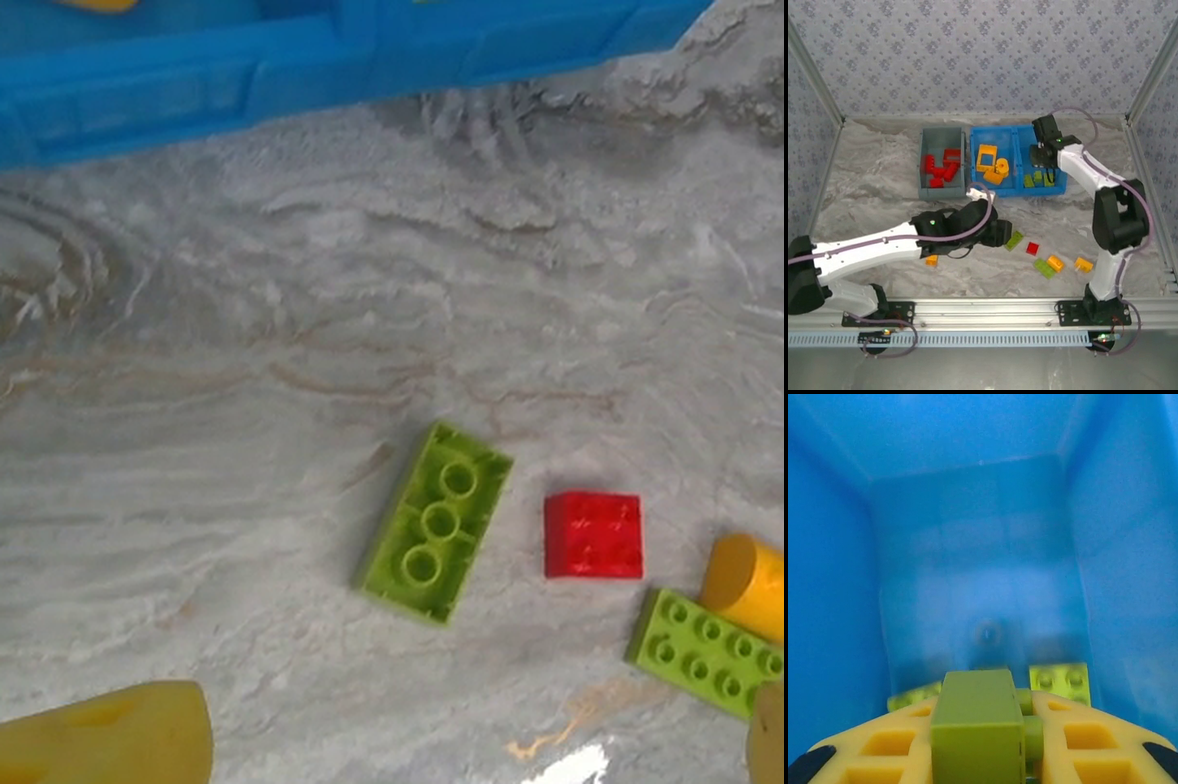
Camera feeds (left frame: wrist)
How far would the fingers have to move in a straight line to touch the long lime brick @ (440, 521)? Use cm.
17.0 cm.

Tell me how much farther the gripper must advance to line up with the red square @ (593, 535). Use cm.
16.7 cm.

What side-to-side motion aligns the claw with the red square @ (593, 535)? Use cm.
4.2 cm right.

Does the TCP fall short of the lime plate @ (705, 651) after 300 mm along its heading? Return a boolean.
False

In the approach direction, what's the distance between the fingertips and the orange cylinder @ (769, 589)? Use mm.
166 mm.

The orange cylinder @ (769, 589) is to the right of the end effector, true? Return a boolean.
True

